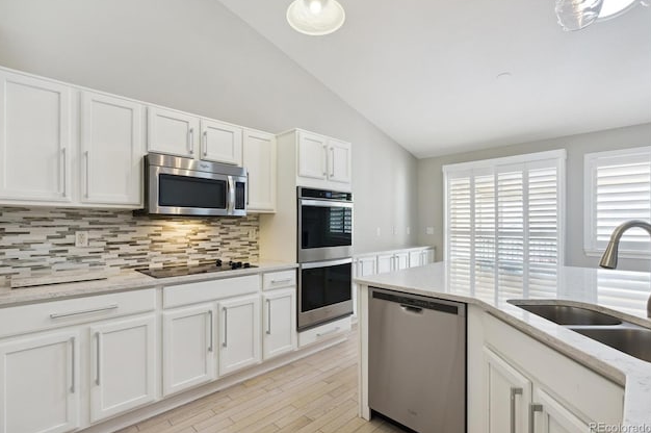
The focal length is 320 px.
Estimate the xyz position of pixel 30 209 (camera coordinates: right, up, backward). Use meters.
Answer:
(-1.92, 0.04, -2.10)

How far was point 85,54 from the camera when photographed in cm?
239

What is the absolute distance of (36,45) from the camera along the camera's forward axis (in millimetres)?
2181

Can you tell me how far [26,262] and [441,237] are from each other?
16.9 feet

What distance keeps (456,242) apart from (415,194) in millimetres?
1090

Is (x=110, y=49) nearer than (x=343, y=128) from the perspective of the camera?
Yes

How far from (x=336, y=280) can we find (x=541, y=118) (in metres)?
3.27

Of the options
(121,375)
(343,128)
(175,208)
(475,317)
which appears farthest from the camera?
(343,128)

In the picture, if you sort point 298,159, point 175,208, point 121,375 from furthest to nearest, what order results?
point 298,159 → point 175,208 → point 121,375

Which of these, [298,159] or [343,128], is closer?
[298,159]

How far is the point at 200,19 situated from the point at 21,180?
2.07 m

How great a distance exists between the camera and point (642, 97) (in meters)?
3.41

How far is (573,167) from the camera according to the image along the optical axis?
425 centimetres

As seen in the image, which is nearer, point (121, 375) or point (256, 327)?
point (121, 375)

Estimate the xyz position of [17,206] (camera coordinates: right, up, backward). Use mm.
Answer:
(-1892, 61, -1974)

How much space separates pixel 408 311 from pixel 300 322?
4.51ft

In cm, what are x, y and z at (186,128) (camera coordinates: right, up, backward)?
(-109, 69, -254)

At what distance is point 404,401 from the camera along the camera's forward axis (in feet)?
6.12

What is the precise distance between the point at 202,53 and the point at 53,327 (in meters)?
2.49

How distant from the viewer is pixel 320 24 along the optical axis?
1996mm

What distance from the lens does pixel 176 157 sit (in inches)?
94.7

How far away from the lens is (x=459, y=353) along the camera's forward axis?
1.64 metres

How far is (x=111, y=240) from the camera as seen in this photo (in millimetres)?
2436
